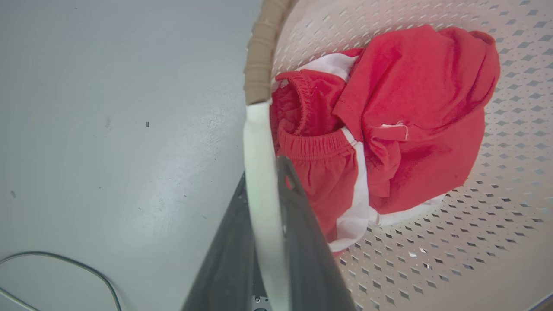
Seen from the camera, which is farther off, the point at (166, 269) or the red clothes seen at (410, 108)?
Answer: The point at (166, 269)
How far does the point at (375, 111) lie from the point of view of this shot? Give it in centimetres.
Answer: 20.2 centimetres
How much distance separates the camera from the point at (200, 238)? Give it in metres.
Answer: 0.434 metres
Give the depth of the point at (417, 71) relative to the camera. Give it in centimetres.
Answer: 20.5 centimetres
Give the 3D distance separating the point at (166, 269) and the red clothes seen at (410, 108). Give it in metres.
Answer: 0.522 metres
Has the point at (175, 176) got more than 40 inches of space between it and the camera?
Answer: No
